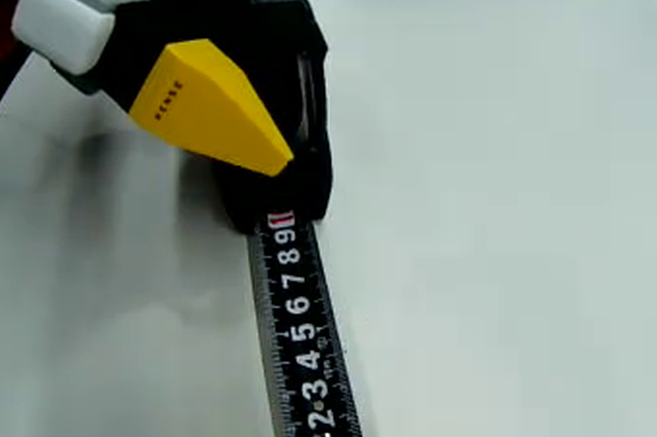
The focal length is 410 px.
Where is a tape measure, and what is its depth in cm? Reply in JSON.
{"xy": [305, 360], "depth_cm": 12.5}
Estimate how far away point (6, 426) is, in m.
0.12
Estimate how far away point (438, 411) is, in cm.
13.1
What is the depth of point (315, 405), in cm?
11.8
